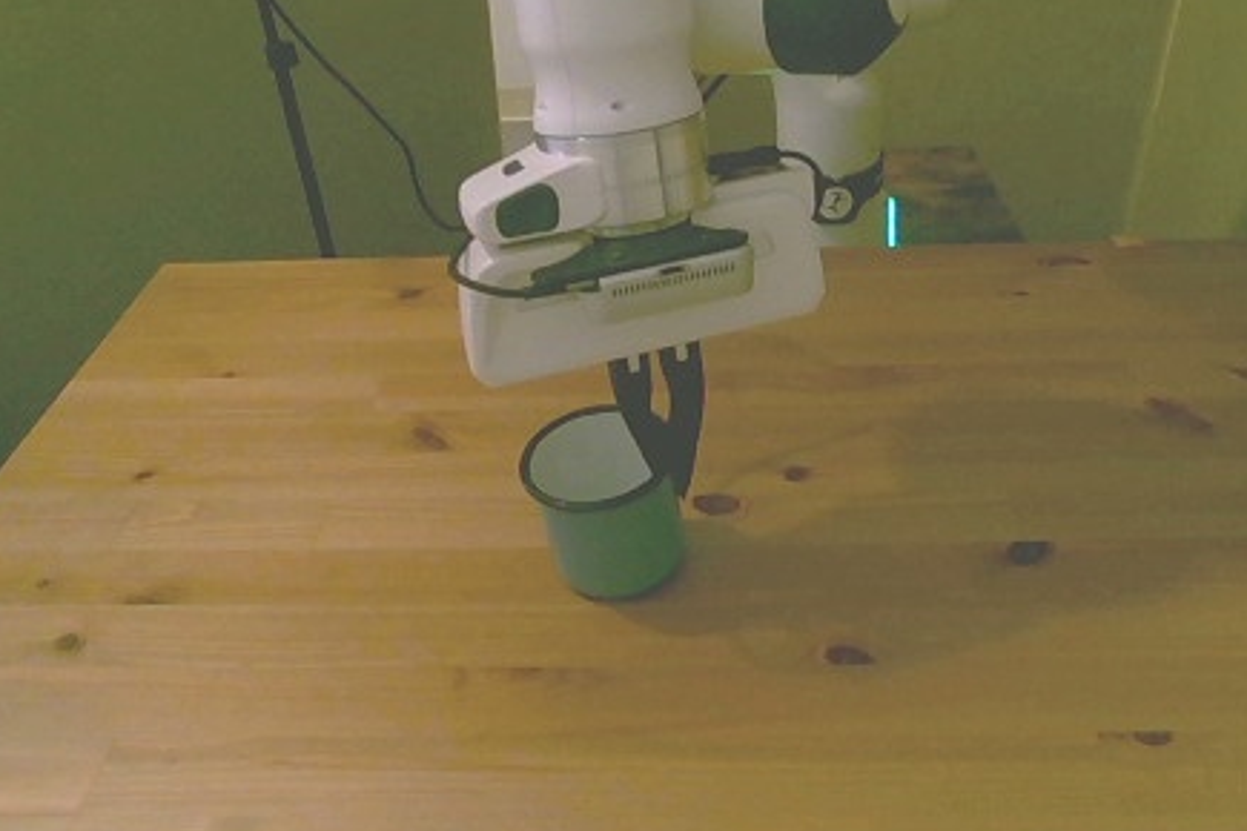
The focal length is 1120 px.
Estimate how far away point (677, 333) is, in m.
0.607
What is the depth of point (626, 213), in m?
0.551
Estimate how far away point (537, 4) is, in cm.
52.3
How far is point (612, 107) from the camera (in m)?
0.533
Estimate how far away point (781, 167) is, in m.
0.607
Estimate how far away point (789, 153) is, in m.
0.605
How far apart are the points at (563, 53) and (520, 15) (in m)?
0.032
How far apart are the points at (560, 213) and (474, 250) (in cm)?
5.3
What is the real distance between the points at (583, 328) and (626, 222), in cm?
6.8
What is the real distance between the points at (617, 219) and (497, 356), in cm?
9.8
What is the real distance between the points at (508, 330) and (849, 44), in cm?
22.5
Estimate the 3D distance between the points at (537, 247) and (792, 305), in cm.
15.0
